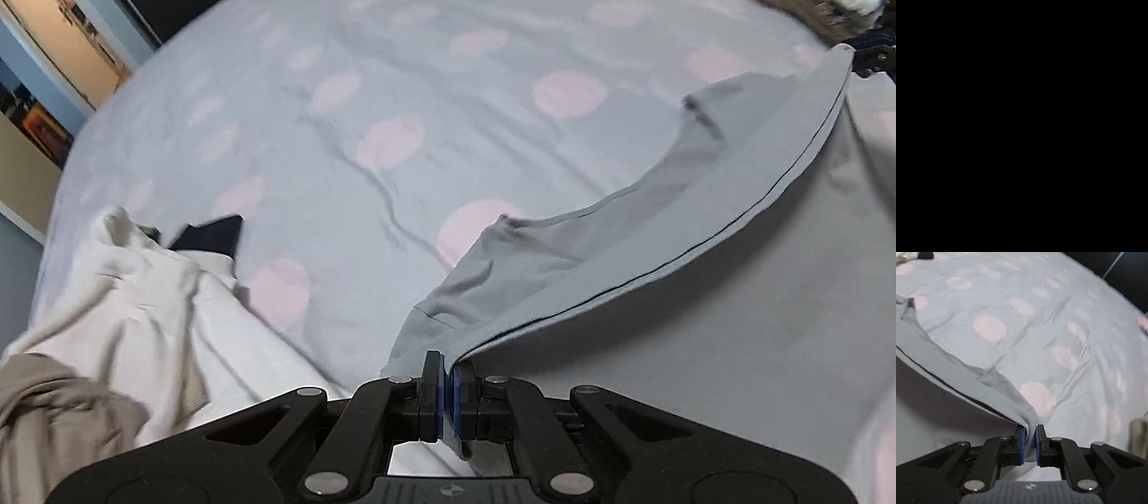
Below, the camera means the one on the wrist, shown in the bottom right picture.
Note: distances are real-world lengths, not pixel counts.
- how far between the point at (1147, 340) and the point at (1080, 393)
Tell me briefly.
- Just about 72.4 cm.
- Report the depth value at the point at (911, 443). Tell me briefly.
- Somewhere near 20.8 cm.
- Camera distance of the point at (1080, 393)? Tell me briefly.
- The camera is 38.7 cm from the point at (1080, 393).
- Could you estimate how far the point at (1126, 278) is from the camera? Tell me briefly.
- Roughly 177.1 cm.
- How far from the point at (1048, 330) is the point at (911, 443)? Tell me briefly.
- 39.1 cm
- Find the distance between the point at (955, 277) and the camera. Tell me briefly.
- Looks like 45.3 cm.
